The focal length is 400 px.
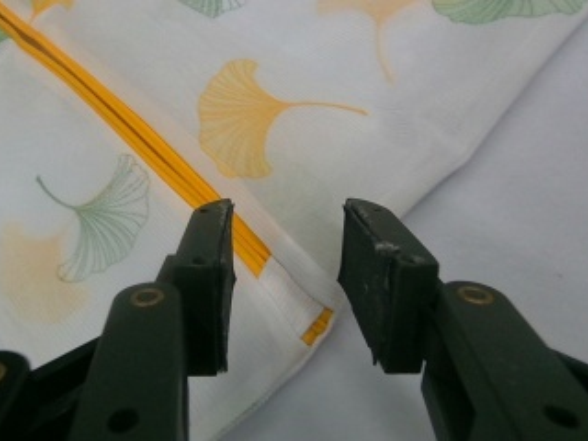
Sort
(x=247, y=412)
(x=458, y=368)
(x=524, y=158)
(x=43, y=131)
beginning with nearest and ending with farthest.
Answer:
(x=458, y=368) → (x=247, y=412) → (x=524, y=158) → (x=43, y=131)

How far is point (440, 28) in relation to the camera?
0.162 m

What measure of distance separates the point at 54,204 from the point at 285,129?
0.105 metres

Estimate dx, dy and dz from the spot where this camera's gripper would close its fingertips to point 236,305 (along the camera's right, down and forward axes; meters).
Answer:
(-0.019, 0.020, 0.012)

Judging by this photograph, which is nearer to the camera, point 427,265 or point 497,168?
point 427,265

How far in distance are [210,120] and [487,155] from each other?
0.347ft

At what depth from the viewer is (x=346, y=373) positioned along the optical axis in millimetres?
126

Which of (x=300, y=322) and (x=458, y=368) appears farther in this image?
(x=300, y=322)

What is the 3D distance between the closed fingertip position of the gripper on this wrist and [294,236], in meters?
0.019

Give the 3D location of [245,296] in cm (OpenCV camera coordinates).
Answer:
(-1.6, 2.4, 12.5)

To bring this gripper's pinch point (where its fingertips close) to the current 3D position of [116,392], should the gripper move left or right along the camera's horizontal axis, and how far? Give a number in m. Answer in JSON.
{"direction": "left", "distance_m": 0.024}

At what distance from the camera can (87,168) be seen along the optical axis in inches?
6.66

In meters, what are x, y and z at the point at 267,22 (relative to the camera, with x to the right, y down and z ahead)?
(-0.012, -0.089, 0.178)

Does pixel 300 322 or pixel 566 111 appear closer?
pixel 300 322

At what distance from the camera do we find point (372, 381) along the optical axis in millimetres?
124

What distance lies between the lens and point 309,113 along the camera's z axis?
0.158 meters

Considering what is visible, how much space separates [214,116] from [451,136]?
0.092 meters

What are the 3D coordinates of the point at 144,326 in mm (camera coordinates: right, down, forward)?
(-24, 17, 61)

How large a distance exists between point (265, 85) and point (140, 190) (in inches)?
2.66

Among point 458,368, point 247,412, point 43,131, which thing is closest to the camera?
point 458,368

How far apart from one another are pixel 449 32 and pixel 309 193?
0.288 feet

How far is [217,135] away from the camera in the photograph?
16.1cm

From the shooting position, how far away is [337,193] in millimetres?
136

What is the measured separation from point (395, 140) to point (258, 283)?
73mm

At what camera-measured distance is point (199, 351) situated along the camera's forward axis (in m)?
0.076

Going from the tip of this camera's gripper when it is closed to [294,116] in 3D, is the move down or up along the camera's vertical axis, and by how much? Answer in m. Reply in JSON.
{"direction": "up", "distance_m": 0.047}

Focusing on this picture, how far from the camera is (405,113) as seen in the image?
0.498ft
